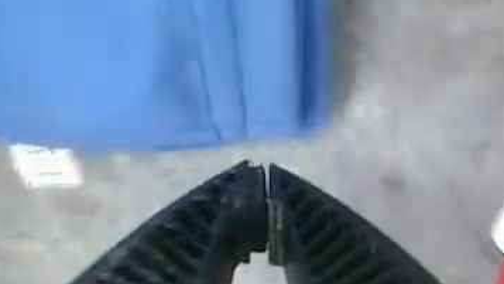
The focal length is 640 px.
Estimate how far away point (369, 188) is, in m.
0.165
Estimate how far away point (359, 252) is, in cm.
10.5
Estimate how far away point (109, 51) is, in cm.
14.6
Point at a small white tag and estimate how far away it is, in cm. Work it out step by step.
Pixel: (43, 168)
Endpoints: (13, 166), (79, 166)
Size in pixels = 79 - 13 = 66 px
True size ~ 1.8 cm
Depth = focal length * true size / size in pixels = 640 * 1.8 / 66 = 17.5 cm
